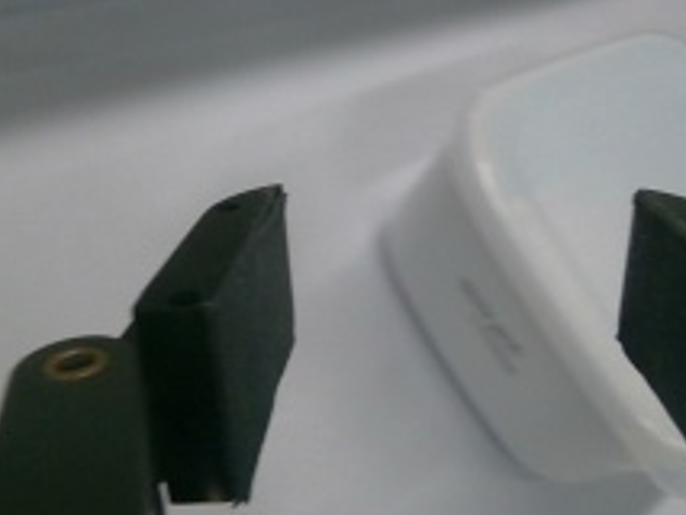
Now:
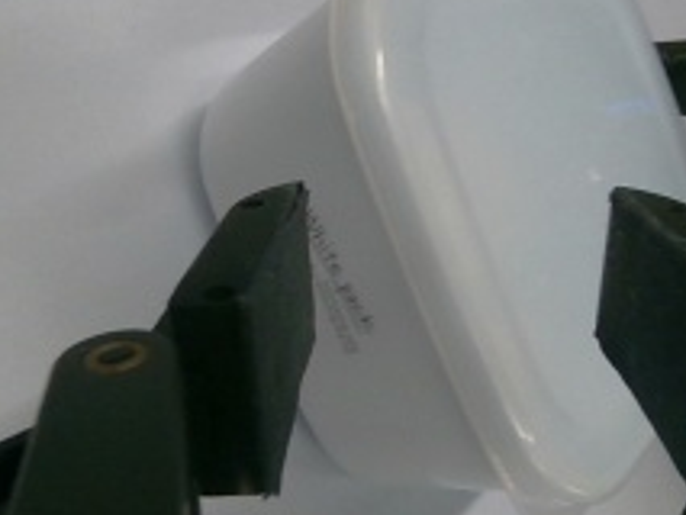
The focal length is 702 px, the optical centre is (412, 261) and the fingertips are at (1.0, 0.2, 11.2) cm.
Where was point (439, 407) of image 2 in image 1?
[584, 408]
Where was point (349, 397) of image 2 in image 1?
[519, 409]
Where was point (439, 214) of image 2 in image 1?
[547, 267]
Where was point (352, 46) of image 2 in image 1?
[467, 165]
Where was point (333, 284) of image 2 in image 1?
[485, 325]
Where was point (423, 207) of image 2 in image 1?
[534, 264]
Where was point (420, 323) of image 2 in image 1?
[553, 347]
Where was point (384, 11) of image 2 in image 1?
[487, 135]
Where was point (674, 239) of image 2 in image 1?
out of view
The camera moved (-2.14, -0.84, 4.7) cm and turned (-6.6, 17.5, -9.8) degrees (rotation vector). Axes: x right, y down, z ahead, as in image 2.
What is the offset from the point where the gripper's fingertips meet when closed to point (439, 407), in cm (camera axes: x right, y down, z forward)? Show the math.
Match in image 1: (584, 408)
Lens distortion: small
Corrected for the turn = (584, 408) rotated by (6.6, -17.5, 9.8) degrees = (346, 331)
Disparity in x = 346 - 439 = -93 px
Pixels from centre = 346 - 412 = -66 px
Depth = (focal length * move right - pixels from centre * move ahead) / disparity = (702 * (-2.14) - (-66) * 4.7) / (-93) = (-1502.28 - (-310.2)) / (-93) = -1192.08 / (-93) = 12.8 cm
Right of the camera = (x - centre x) * depth / focal length = (439 - 412) * 12.8 / 702 = 0.5 cm
Down from the camera = (y - centre y) * depth / focal length = (407 - 261) * 12.8 / 702 = 2.7 cm
From the fingertips = (right, down, depth) - fingertips = (0.5, 2.7, 12.8) - (1.0, 0.2, 11.2) = (-0.5, 2.5, 1.6) cm
Between the fingers? no
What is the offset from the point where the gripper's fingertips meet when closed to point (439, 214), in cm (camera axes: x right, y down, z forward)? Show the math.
Match in image 1: (547, 267)
Lens distortion: small
Corrected for the turn = (547, 267) rotated by (6.6, -17.5, 9.8) degrees = (336, 190)
Disparity in x = 336 - 439 = -103 px
Pixels from centre = 336 - 412 = -76 px
Depth = (focal length * move right - pixels from centre * move ahead) / disparity = (702 * (-2.14) - (-76) * 4.7) / (-103) = (-1502.28 - (-357.2)) / (-103) = -1145.08 / (-103) = 11.1 cm
Right of the camera = (x - centre x) * depth / focal length = (439 - 412) * 11.1 / 702 = 0.4 cm
Down from the camera = (y - centre y) * depth / focal length = (214 - 261) * 11.1 / 702 = -0.7 cm
From the fingertips = (right, down, depth) - fingertips = (0.4, -0.7, 11.1) - (1.0, 0.2, 11.2) = (-0.6, -0.9, -0.1) cm
Between the fingers? yes
